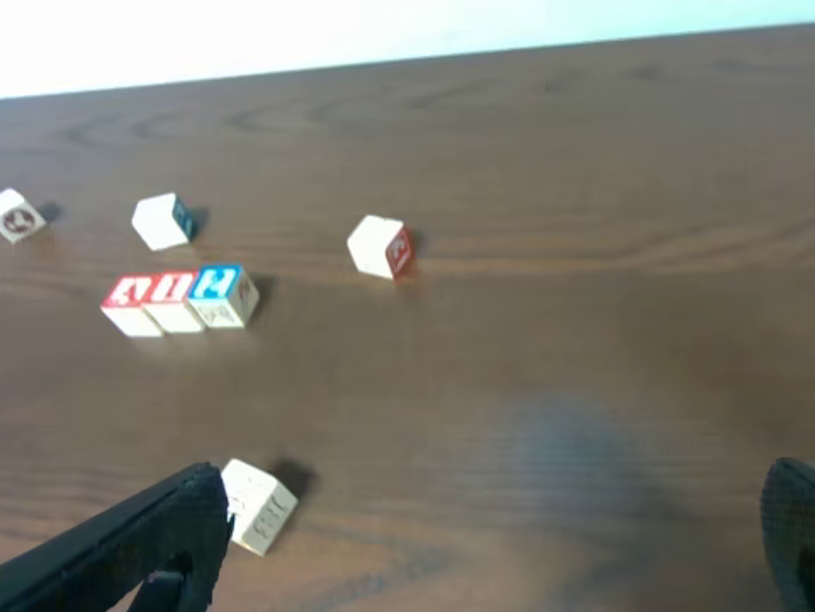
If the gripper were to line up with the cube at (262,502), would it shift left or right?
left
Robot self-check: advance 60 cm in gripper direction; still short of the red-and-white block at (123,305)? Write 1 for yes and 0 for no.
0
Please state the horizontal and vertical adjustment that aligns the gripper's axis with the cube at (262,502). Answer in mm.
left by 107 mm, down by 123 mm
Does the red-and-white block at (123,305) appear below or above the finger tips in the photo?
above
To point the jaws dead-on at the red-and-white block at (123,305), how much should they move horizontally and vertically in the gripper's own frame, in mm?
left by 242 mm, down by 80 mm
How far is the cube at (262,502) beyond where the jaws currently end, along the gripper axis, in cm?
approx. 12.6 cm
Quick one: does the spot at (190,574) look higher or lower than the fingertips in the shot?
lower
